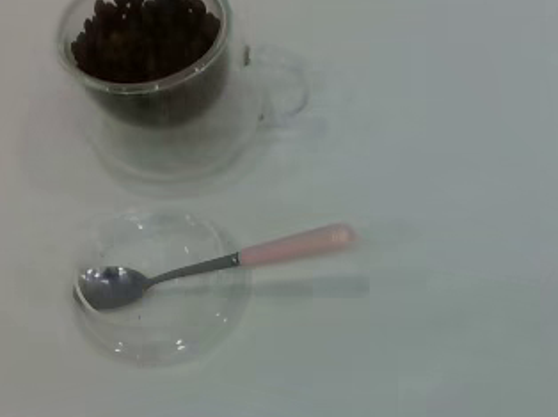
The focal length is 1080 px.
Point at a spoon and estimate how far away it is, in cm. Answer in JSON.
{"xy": [109, 288], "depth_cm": 55.2}
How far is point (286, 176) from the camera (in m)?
0.586
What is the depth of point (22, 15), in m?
0.653
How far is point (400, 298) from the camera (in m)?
0.545
